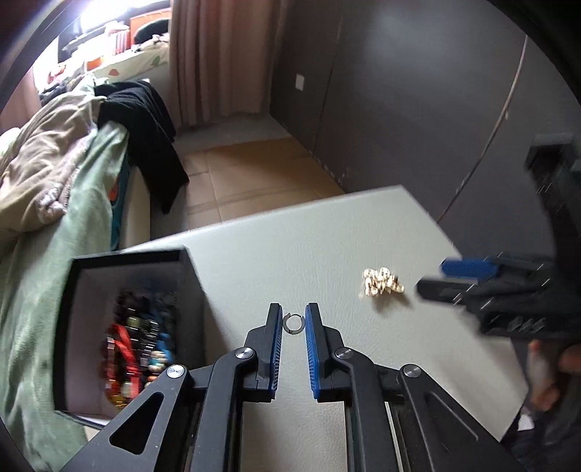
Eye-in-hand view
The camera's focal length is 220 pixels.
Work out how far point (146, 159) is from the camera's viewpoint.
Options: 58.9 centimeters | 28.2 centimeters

58.9 centimeters

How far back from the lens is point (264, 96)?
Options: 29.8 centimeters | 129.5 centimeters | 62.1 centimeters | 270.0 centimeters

129.5 centimeters

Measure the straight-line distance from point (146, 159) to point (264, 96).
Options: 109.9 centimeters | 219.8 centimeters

109.9 centimeters

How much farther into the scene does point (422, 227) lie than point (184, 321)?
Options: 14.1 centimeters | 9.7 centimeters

14.1 centimeters

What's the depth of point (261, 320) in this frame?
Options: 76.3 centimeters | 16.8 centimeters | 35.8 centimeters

16.8 centimeters

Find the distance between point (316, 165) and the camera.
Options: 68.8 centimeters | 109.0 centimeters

109.0 centimeters

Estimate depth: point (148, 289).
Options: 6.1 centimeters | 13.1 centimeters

13.1 centimeters

